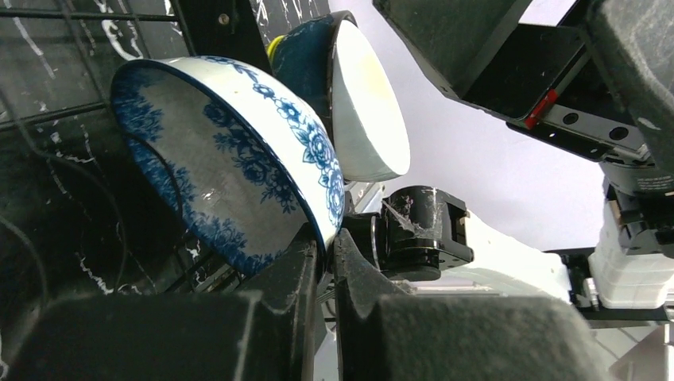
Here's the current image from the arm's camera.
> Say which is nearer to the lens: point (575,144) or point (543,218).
point (575,144)
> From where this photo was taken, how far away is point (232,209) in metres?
approximately 0.190 m
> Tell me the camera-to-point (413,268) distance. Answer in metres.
approximately 0.313 m
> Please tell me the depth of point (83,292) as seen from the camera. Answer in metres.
approximately 0.153 m
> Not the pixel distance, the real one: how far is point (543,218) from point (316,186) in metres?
approximately 0.584 m
